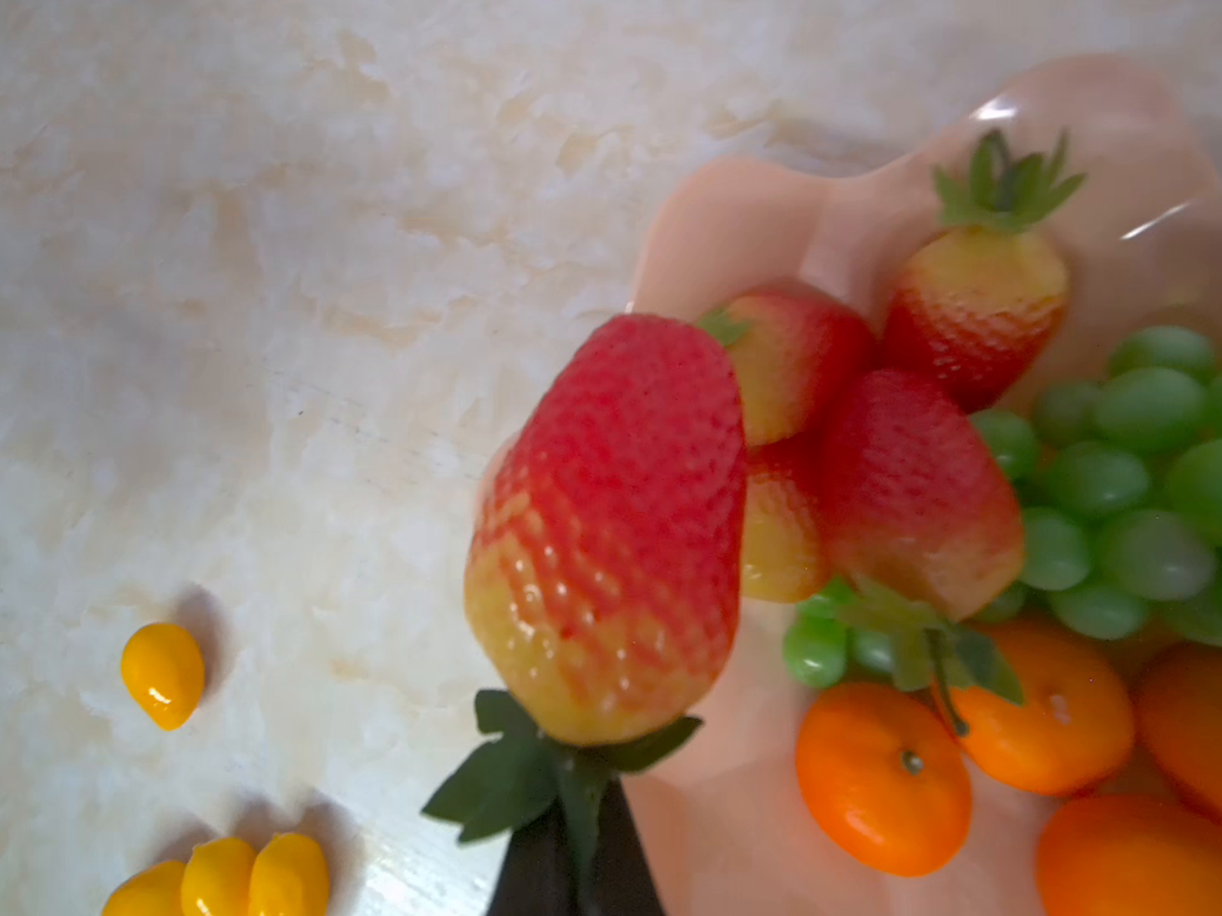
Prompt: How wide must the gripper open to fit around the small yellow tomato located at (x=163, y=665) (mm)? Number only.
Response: 36

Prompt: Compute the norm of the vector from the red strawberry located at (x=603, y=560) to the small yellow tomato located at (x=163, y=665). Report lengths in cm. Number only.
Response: 23.1

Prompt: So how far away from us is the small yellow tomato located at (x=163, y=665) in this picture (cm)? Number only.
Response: 21.8

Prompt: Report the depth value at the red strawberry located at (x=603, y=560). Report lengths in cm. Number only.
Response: 6.9

